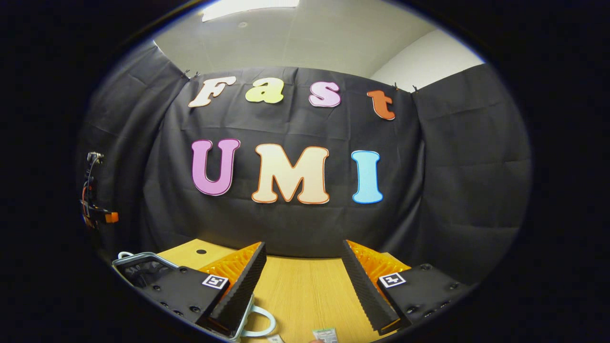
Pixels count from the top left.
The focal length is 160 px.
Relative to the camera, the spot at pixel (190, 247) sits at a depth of 55.0 centimetres.
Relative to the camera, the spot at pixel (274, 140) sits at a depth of 72.4 centimetres.
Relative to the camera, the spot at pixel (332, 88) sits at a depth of 81.4 centimetres.
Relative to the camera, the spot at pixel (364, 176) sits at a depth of 75.4 centimetres.
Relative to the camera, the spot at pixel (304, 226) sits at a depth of 69.4 centimetres.
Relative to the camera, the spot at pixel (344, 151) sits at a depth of 76.7 centimetres.
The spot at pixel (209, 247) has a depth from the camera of 61.8 centimetres.
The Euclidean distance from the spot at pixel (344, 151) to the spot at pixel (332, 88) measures 49.2 centimetres.
